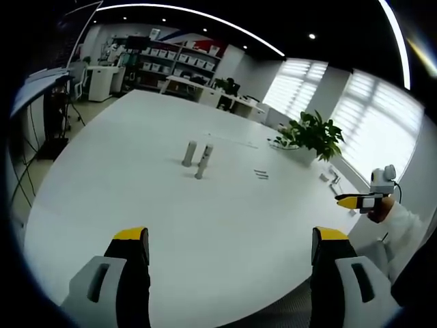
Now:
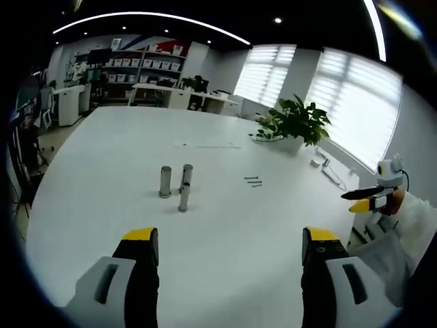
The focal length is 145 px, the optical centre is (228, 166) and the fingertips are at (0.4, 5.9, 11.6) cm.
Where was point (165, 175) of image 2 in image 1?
[191, 147]
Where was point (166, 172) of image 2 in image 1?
[192, 146]
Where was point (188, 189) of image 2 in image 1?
[206, 162]
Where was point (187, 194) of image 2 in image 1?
[204, 166]
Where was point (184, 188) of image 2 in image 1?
[203, 160]
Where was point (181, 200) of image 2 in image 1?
[198, 170]
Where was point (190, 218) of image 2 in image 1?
[203, 185]
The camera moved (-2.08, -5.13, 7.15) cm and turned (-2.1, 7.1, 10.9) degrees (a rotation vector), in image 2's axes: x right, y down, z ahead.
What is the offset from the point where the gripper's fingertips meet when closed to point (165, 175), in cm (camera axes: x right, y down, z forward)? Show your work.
Match in image 1: (191, 147)
Lens distortion: small
Corrected for the turn = (191, 147) rotated by (2.1, -7.1, -10.9) degrees = (167, 150)
Parallax in y = 150 − 175 = -25 px
Pixels from centre = 150 − 166 = -16 px
Depth = (focal length × move down − pixels from centre × move ahead) / parallax = (145 × (-5.13) − (-16) × 7.15) / (-25) = (-743.85 − (-114.4)) / (-25) = -629.45 / (-25) = 25.2 cm
Right of the camera ≈ -11.7 cm
Down from the camera ≈ 1.6 cm
From the fingertips = (right, down, depth) − fingertips = (-11.7, 1.6, 25.2) − (0.4, 5.9, 11.6) = (-12.1, -4.3, 13.6) cm
Would the fingertips close on that exact spot? no
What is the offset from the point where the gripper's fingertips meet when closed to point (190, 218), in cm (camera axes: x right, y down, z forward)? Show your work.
Match in image 1: (203, 185)
Lens distortion: too large to triangulate
Depth ≈ 25.1 cm
Right of the camera ≈ -7.0 cm
Down from the camera ≈ 9.5 cm
From the fingertips = (right, down, depth) − fingertips = (-7.0, 9.5, 25.1) − (0.4, 5.9, 11.6) = (-7.4, 3.6, 13.5) cm
Would the fingertips close on that exact spot? no
